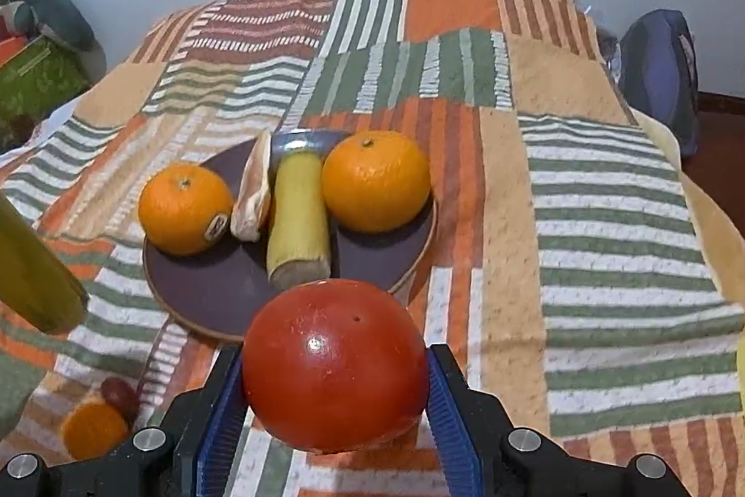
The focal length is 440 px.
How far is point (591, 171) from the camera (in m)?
0.275
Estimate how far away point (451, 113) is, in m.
0.353
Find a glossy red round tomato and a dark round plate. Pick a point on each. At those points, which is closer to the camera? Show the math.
Glossy red round tomato: pixel (335, 365), depth ≈ 9.6 cm
Dark round plate: pixel (218, 290), depth ≈ 26.4 cm
Depths: 9.6 < 26.4
Closer to the camera: glossy red round tomato
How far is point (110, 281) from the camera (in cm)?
29.0
